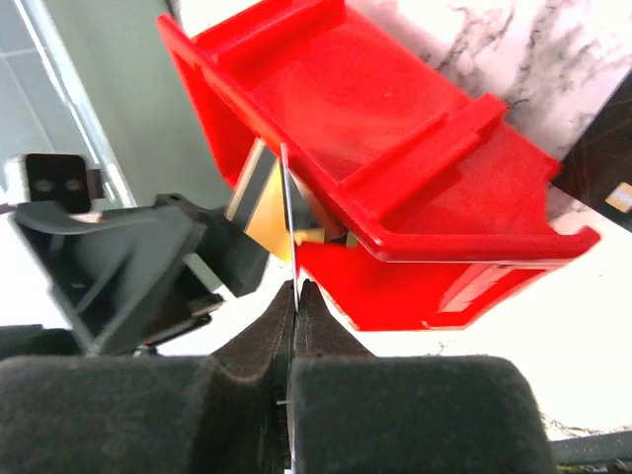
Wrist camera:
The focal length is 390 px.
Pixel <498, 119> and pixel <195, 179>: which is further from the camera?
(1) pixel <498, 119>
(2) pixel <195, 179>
(2)
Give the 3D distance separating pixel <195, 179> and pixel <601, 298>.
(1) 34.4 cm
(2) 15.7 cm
(1)
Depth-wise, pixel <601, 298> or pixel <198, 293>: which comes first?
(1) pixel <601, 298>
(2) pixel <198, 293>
(1)
